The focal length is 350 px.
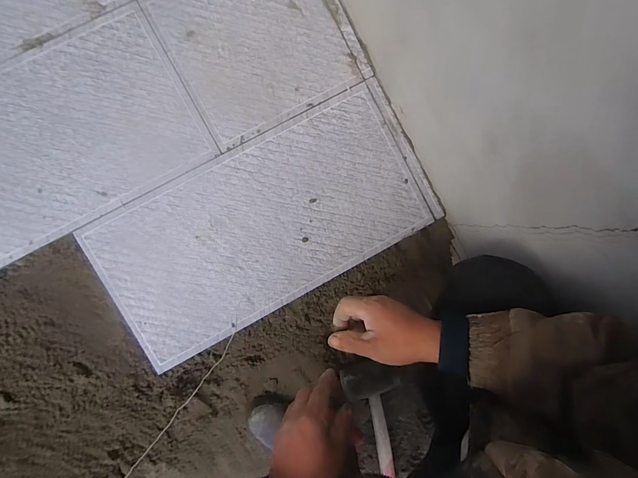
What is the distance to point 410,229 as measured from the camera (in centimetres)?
68.0

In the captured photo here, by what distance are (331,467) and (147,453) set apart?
0.593m

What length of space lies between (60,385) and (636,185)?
2.901 feet

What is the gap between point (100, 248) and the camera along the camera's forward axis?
2.056 feet

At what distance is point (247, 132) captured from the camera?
0.641m

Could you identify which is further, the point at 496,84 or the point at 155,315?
the point at 155,315

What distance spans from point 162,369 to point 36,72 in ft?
1.855

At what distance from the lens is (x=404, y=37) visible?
508 millimetres

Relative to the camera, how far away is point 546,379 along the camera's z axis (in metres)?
0.343

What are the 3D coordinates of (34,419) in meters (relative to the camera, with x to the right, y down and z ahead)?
(-0.529, 0.335, 0.649)

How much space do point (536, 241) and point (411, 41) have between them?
33.0 centimetres

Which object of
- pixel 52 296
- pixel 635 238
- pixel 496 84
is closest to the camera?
pixel 635 238

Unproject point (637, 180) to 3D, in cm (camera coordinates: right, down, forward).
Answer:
(27.9, -5.1, 30.6)

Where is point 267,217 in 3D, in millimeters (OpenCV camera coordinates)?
(-97, -41, 653)

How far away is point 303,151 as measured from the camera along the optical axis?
65.5cm

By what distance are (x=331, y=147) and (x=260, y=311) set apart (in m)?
0.337

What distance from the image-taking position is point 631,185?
12.34 inches

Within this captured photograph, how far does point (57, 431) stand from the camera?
2.154 ft

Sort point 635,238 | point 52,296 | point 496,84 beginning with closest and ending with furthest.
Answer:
point 635,238 < point 496,84 < point 52,296

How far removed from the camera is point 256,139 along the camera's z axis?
2.114 feet

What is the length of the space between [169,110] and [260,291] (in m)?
0.368

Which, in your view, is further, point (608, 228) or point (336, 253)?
point (336, 253)
